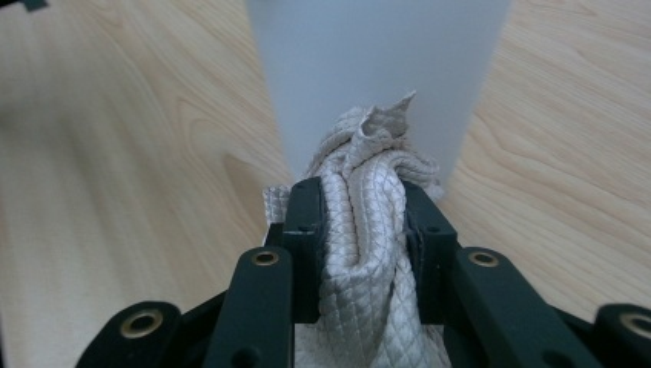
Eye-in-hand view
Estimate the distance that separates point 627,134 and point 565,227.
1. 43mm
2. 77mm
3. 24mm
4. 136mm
2
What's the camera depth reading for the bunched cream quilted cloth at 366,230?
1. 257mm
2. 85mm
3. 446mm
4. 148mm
2
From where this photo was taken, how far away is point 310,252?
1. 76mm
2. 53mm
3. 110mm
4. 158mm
1
